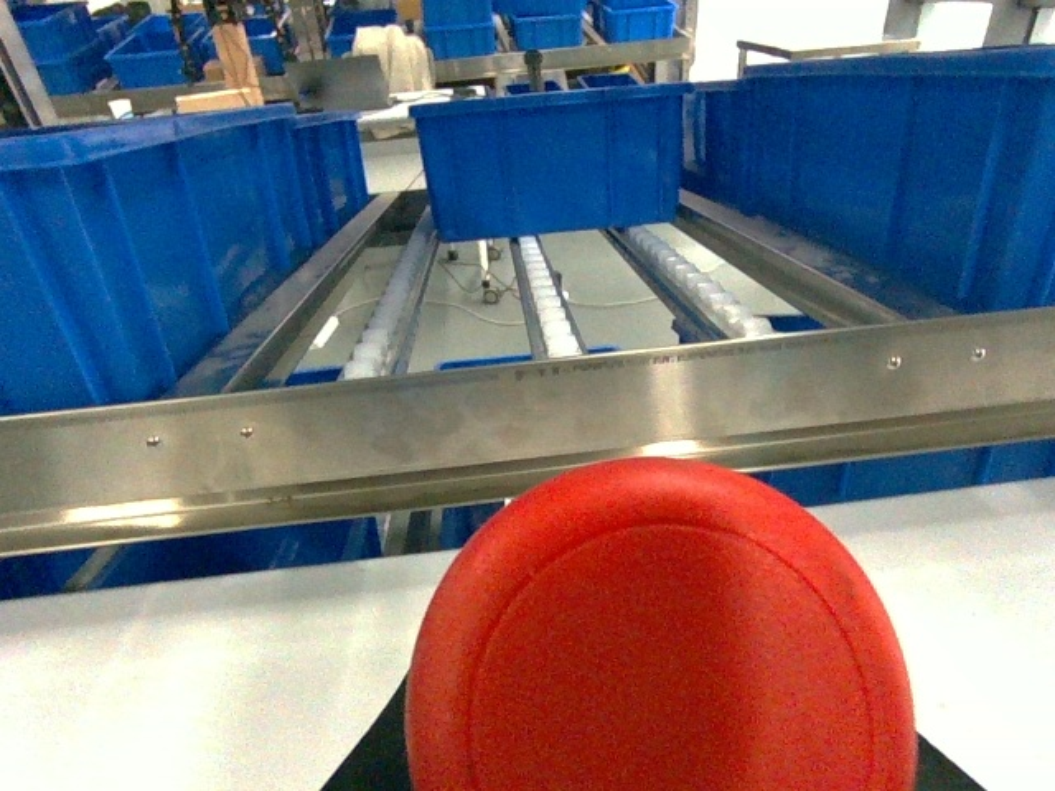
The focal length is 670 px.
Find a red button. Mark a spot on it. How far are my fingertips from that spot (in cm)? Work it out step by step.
Where the fingertips would meet: pixel (599, 562), depth: about 10.0 cm
Red button: pixel (660, 636), depth: about 6.6 cm
Forward = object depth - fingertip depth = 6.6 - 10.0 = -3.4 cm
Right of the fingertips: about 0.3 cm
Down from the fingertips: about 0.0 cm
Total distance = sqrt(forward^2 + right^2 + down^2) = sqrt((-3.4)^2 + 0.3^2 + 0.0^2) = 3.4 cm
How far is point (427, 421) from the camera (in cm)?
40.6
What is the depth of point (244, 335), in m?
0.495
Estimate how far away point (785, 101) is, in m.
0.698
